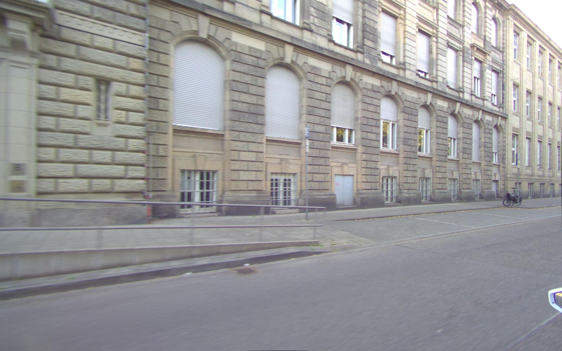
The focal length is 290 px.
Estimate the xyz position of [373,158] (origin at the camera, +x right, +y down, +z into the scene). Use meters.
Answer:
(4.62, -0.97, 14.79)

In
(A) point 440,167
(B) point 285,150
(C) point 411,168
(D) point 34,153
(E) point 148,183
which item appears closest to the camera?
(D) point 34,153

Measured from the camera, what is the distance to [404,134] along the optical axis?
16341mm

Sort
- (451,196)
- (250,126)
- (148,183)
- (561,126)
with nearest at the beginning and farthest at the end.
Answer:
(148,183)
(250,126)
(451,196)
(561,126)

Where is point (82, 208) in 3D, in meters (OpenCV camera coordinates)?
(-4.84, 0.72, 6.96)

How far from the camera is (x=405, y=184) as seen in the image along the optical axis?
16427mm

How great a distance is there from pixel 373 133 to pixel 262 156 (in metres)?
6.66

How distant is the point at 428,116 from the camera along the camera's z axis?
1835cm

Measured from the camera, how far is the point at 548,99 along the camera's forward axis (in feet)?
104

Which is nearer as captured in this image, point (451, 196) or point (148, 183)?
point (148, 183)

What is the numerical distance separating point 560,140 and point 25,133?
47.9 metres

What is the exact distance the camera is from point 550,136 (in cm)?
3190

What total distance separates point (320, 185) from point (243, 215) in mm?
4292

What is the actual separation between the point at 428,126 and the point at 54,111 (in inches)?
738

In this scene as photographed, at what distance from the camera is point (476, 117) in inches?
863

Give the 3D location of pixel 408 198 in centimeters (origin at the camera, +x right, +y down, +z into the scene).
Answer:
(720, 114, 1654)

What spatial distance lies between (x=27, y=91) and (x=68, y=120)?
913mm

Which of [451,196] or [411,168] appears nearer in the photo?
[411,168]

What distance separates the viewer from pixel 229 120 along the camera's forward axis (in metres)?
10.3

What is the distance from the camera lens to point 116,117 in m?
7.35

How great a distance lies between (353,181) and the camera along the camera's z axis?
14.1 m

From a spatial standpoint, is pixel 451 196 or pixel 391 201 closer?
pixel 391 201

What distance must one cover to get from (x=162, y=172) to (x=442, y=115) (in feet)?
58.0
